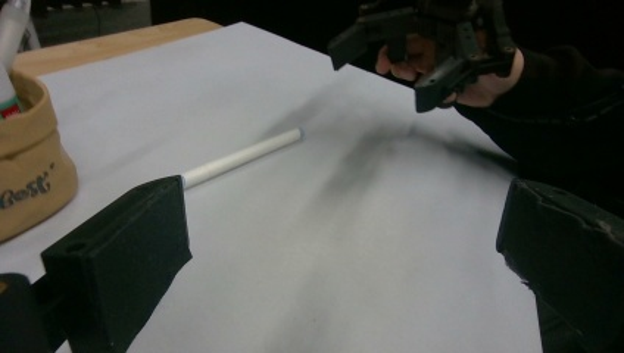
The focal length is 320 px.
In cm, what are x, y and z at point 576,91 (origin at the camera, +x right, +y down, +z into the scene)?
(25.7, -8.3, 30.9)

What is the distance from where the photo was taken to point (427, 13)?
0.264m

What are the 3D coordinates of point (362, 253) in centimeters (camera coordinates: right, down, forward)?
(3.9, 5.9, 24.7)

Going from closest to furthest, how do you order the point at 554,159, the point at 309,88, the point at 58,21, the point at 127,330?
the point at 127,330, the point at 554,159, the point at 309,88, the point at 58,21

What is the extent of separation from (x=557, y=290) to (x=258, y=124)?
31.1cm

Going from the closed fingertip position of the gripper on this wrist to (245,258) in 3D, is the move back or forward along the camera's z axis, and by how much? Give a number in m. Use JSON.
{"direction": "forward", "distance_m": 0.107}

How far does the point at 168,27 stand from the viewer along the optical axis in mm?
543

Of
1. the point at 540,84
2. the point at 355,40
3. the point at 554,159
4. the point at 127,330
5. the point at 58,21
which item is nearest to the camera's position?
the point at 127,330

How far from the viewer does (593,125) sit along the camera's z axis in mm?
312

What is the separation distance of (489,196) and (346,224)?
18.3 centimetres

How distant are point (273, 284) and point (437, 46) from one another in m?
0.230

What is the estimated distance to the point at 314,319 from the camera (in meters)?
0.199

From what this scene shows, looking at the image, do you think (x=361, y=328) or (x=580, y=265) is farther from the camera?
(x=361, y=328)

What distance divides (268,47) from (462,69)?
373 mm

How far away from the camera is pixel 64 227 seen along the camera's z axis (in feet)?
0.675

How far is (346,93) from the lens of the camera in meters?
0.456

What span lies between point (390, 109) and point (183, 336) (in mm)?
377

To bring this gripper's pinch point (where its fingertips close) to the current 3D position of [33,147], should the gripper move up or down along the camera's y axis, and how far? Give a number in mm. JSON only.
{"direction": "up", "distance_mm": 24}

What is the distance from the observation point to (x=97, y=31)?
1803mm

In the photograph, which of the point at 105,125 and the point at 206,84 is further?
the point at 206,84

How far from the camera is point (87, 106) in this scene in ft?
1.001

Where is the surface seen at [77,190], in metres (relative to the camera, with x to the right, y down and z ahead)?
(-0.170, 0.010, 0.230)

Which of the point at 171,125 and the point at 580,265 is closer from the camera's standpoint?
the point at 580,265

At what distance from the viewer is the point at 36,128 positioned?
175mm

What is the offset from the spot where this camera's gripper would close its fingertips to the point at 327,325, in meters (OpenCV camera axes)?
(0.000, 0.085, 0.084)

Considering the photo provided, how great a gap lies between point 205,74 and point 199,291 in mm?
300

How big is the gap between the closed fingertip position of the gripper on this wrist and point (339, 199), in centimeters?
17.5
